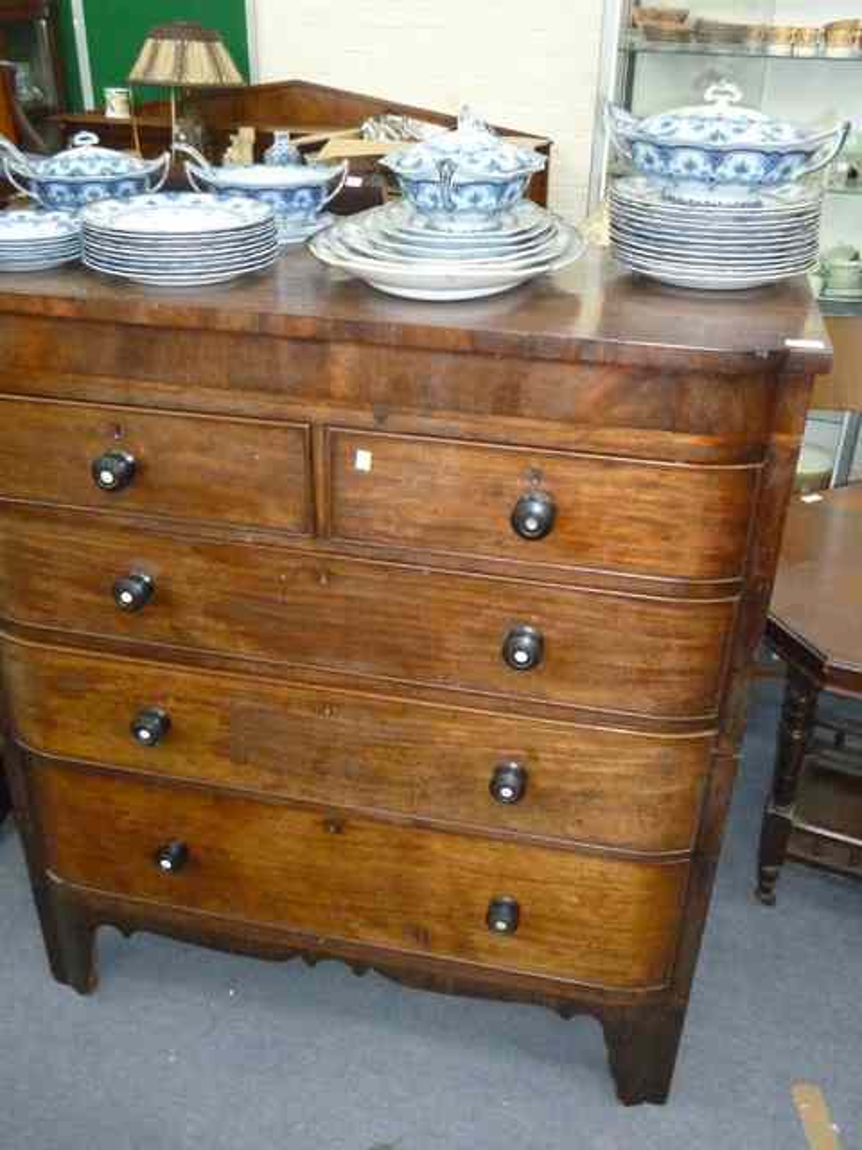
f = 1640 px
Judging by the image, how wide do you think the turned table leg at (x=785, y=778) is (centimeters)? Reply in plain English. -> That'd be about 5 centimeters.
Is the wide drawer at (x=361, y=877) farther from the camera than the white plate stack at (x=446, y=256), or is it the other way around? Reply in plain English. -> The wide drawer lies farther out.
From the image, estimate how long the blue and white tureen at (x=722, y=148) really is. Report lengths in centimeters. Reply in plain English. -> Maybe 29 centimeters.
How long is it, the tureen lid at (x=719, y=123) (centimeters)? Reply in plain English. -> It comes to about 22 centimeters.
